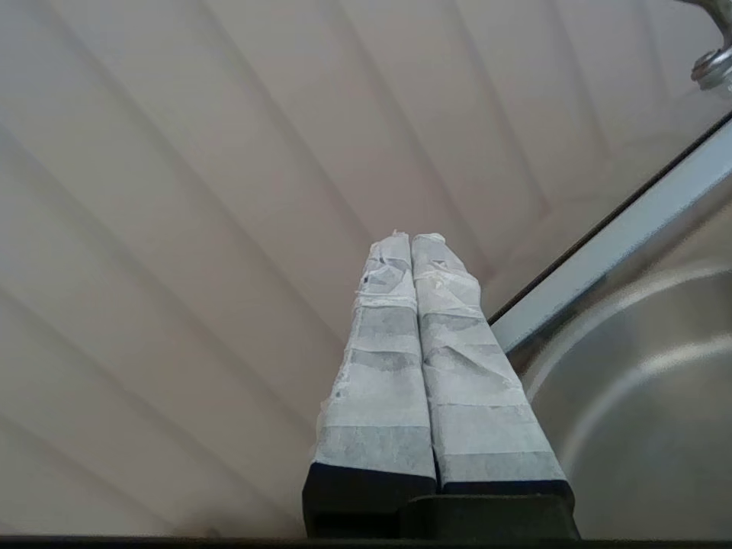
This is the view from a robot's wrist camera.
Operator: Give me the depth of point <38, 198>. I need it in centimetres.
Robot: 32.3 cm
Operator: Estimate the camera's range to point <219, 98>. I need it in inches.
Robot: 13.3 in
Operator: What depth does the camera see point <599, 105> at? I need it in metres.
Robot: 0.467 m
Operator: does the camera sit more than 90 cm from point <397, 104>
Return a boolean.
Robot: false
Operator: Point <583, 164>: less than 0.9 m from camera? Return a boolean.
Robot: true
